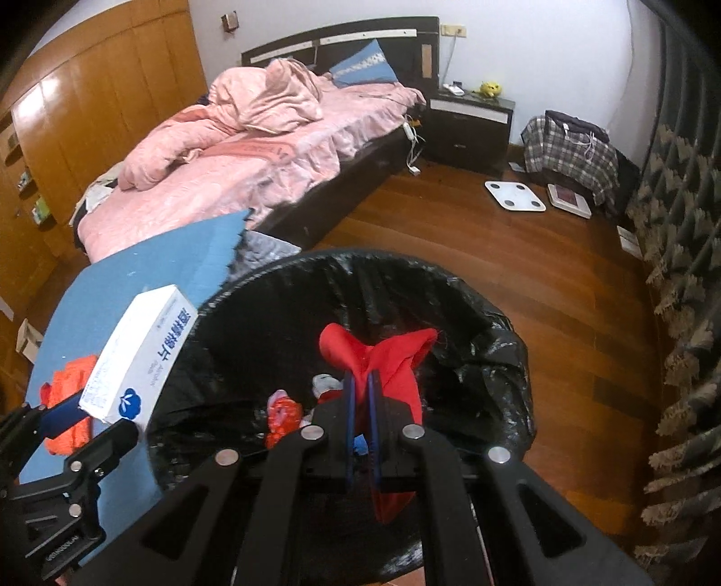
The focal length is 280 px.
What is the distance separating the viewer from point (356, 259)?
32.1 cm

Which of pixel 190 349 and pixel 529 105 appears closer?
pixel 190 349

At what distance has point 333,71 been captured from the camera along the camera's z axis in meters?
1.418

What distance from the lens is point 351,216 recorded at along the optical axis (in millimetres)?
1256

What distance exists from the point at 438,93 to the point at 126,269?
1716 millimetres

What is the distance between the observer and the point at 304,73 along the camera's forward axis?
868mm

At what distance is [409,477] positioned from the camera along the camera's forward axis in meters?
0.064

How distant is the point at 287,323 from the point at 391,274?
0.143m

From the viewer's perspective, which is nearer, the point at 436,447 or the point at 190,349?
the point at 436,447

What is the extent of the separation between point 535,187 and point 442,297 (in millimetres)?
1609

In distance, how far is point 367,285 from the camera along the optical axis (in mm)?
328

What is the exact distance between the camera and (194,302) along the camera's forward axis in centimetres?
31.5

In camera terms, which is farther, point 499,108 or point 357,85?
point 357,85

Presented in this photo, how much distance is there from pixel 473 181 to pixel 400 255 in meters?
1.400

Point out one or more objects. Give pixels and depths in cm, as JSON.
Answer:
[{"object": "bin", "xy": [509, 356], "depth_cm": 20.2}, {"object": "nightstand", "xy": [469, 122], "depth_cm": 121.8}, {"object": "cloth", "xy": [388, 361], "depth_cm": 13.8}, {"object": "scale", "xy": [514, 195], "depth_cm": 126.5}, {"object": "floor", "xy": [518, 253], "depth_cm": 102.0}]

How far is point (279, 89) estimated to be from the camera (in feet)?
2.583

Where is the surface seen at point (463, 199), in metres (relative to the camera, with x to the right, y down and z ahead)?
(0.529, -0.553, 1.281)

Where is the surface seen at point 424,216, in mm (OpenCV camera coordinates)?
(297, -421, 1214)
